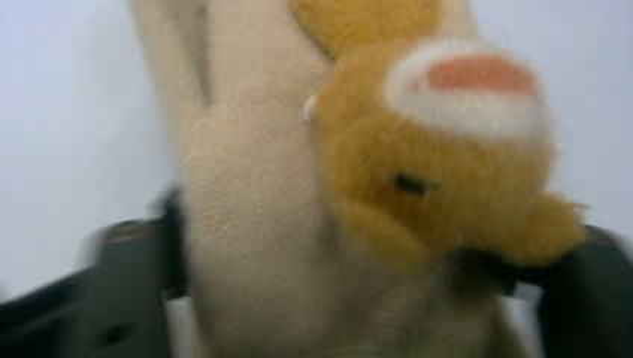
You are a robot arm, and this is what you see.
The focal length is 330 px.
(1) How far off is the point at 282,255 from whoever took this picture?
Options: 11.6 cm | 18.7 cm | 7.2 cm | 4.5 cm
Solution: 7.2 cm
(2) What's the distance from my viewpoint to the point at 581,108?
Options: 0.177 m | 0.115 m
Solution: 0.115 m
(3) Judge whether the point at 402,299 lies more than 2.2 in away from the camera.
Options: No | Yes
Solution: Yes
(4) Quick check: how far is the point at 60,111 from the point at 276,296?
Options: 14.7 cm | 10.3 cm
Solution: 10.3 cm
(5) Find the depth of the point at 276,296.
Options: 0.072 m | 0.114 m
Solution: 0.072 m
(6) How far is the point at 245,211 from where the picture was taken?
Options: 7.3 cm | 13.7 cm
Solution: 7.3 cm
